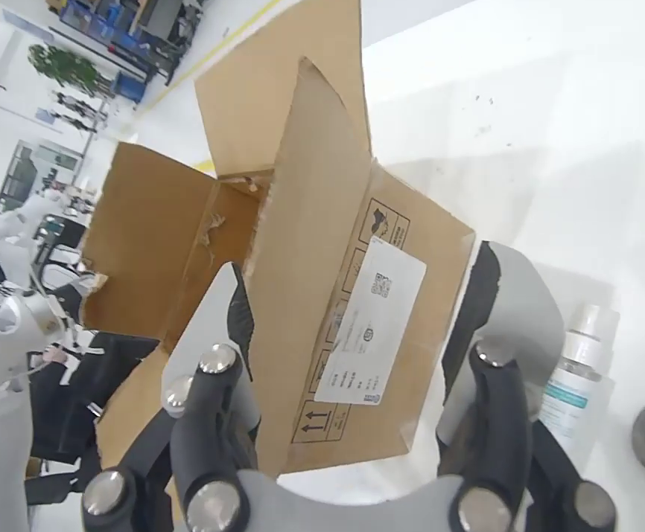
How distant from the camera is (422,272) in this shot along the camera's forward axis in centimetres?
29.6

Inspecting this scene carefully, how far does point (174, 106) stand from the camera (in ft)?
13.84

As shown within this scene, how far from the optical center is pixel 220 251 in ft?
1.62

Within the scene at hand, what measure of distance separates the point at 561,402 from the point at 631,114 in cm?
24.1

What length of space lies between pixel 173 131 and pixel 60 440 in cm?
322.0

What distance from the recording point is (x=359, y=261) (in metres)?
0.25

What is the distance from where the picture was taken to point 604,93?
0.28 metres

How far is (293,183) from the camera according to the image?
0.625 ft

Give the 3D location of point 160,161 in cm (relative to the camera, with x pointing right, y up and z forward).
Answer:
(-20.3, 12.9, 46.3)

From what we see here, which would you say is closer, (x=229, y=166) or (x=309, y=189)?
(x=309, y=189)

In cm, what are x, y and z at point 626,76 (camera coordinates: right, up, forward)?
(25.8, 16.4, 26.9)

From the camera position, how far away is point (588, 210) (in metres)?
0.27

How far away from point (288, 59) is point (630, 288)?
0.32 m

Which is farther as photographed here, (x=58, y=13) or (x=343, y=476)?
(x=58, y=13)

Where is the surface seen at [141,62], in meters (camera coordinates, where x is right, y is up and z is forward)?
(-2.535, 2.839, 5.140)

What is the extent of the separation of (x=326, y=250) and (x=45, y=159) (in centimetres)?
788.4

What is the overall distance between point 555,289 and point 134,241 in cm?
46.3

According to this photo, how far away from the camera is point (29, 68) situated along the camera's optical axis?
5.98m

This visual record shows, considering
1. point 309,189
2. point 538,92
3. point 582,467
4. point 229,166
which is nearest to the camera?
point 309,189

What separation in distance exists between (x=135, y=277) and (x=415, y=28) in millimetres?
516

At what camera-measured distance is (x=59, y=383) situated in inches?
64.66

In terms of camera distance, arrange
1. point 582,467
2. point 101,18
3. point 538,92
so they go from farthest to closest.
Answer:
1. point 101,18
2. point 538,92
3. point 582,467

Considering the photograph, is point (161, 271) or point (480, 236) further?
point (161, 271)
